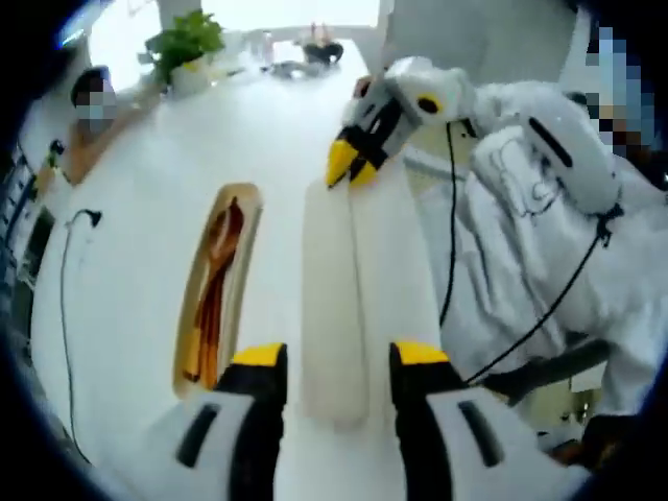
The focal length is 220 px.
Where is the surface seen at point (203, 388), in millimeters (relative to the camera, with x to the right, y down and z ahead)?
(-120, 123, 134)

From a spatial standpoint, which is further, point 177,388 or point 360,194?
point 360,194

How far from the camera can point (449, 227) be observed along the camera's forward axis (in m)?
0.234

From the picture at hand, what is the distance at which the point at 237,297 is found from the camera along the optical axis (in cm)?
18.5

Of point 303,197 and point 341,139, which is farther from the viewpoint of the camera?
point 303,197

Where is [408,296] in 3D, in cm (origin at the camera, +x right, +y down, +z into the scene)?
(6.5, 4.5, 19.5)

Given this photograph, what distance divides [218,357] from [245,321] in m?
0.045

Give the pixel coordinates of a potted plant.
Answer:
(186, 47)

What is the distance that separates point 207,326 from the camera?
16.2 centimetres

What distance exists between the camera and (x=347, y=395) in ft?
0.497

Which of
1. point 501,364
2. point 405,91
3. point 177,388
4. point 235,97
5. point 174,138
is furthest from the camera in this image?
point 235,97

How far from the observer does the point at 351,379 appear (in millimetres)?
158

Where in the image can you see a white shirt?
(543, 209)

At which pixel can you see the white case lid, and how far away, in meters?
(334,304), 0.191 meters

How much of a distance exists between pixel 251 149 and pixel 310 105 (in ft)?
0.586

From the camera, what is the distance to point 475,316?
19.1 cm

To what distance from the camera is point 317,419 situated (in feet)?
0.458

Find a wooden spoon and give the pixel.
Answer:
(220,251)

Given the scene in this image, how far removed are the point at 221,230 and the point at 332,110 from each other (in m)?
0.322

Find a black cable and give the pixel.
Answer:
(64, 304)

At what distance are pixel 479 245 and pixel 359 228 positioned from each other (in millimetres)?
135

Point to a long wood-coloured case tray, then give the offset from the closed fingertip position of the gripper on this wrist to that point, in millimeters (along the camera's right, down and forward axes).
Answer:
(190, 324), offset (-135, 19, 34)

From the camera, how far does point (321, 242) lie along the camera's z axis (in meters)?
0.221
